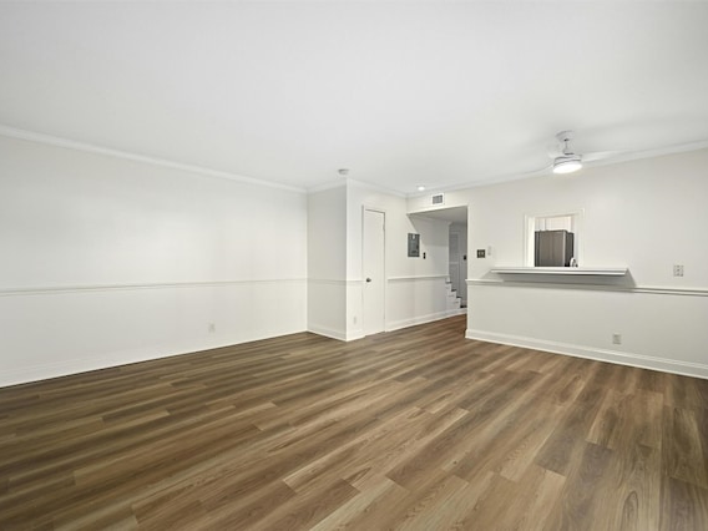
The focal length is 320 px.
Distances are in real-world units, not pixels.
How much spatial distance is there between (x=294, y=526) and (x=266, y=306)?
396 cm

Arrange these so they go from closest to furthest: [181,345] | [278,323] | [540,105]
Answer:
[540,105]
[181,345]
[278,323]

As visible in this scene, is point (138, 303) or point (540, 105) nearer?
point (540, 105)

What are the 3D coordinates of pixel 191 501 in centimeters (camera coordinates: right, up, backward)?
(-85, -124, -167)

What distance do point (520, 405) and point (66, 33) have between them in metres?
4.17

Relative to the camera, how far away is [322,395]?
3.02 m

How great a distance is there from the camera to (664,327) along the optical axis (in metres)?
3.67

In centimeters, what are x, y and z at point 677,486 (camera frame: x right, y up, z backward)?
(183, -125, -179)

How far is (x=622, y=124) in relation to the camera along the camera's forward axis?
3.02 metres

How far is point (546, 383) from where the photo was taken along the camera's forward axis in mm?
3318

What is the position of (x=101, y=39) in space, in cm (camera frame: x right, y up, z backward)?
(-150, 135, -190)

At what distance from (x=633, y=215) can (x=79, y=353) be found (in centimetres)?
672

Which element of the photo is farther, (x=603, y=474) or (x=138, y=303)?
(x=138, y=303)

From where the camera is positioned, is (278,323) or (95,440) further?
(278,323)

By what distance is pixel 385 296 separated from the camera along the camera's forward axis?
585 cm

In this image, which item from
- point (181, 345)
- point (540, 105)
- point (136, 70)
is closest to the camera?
point (136, 70)

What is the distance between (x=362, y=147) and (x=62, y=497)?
3674mm

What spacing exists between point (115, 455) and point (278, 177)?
3.91 meters

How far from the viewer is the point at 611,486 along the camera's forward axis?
1793 mm

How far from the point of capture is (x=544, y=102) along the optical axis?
2.62 metres

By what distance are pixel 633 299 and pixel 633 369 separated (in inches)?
32.6

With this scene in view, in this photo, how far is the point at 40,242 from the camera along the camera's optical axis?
3410 mm

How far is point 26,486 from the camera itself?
179 cm
